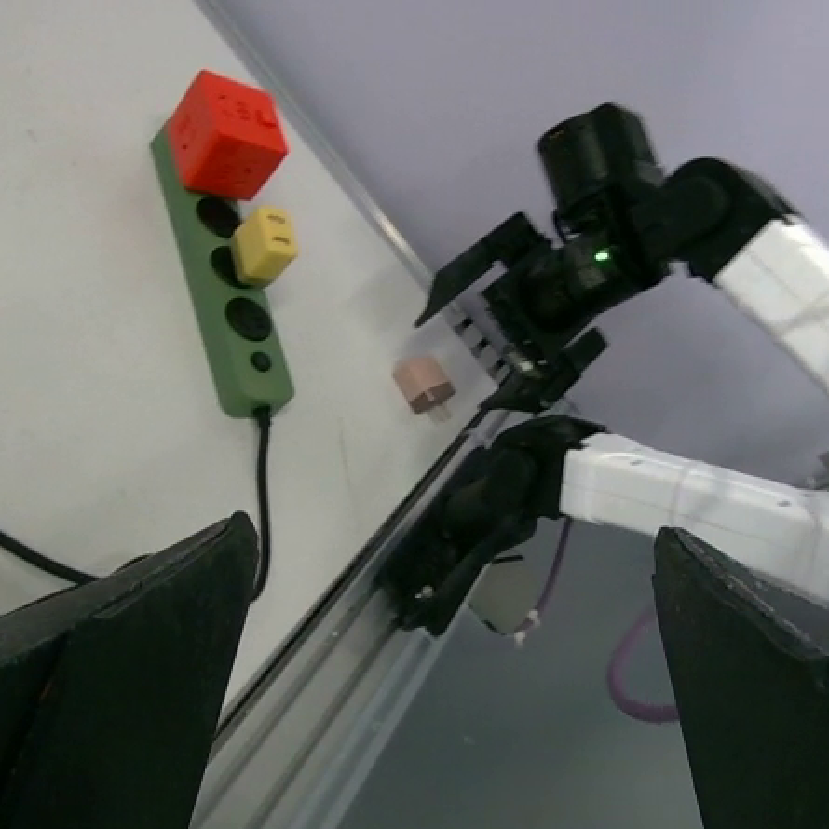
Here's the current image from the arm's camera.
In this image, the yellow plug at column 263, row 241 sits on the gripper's left.
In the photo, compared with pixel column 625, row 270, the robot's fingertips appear lower.
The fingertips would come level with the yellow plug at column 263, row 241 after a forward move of 35.1 cm.
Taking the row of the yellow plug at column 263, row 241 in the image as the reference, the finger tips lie below it.
